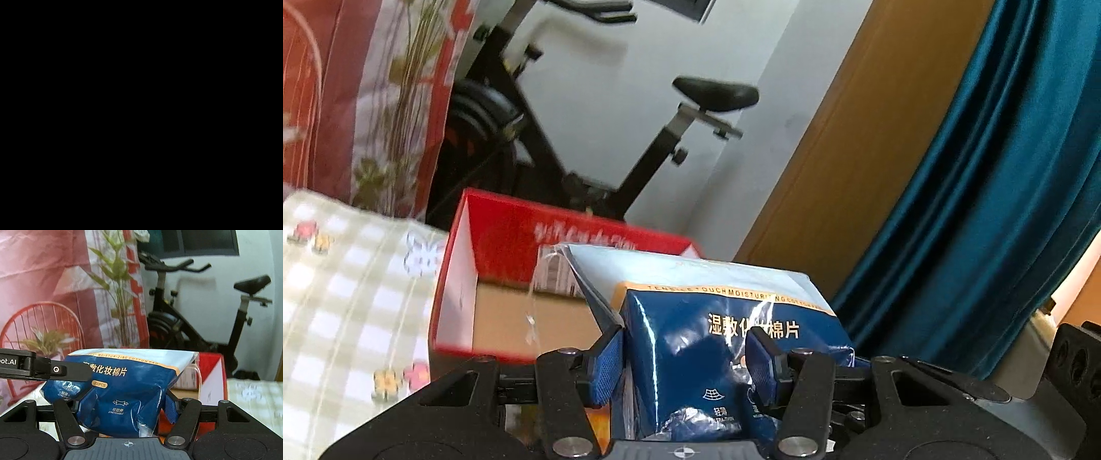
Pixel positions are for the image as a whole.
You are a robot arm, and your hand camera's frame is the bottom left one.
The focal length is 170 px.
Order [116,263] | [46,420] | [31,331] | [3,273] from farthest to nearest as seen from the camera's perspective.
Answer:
[116,263]
[31,331]
[3,273]
[46,420]

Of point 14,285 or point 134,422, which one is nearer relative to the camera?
point 134,422

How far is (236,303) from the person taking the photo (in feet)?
3.601

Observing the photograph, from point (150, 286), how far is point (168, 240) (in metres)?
0.594

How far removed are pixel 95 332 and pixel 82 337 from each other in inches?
3.32

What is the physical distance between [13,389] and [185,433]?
739mm

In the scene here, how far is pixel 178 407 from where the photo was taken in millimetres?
96

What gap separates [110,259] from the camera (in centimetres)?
84.5

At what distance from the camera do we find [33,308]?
57.7 cm

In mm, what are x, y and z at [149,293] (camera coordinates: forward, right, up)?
(1203, 62, 371)

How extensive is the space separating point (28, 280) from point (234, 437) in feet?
2.429

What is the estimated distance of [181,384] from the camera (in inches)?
19.06

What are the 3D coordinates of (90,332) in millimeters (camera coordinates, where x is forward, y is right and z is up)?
(838, -256, 65)

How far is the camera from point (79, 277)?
0.721m

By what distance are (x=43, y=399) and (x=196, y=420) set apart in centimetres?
56.7

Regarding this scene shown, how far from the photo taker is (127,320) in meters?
1.030

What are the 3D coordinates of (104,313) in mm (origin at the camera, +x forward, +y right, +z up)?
(887, -197, 171)

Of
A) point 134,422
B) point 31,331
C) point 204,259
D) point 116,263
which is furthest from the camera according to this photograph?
point 204,259

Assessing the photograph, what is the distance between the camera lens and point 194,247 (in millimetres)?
1241

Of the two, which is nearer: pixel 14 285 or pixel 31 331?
pixel 14 285

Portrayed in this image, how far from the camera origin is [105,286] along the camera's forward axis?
860mm

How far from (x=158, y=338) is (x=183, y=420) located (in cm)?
120.7

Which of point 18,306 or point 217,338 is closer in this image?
point 18,306
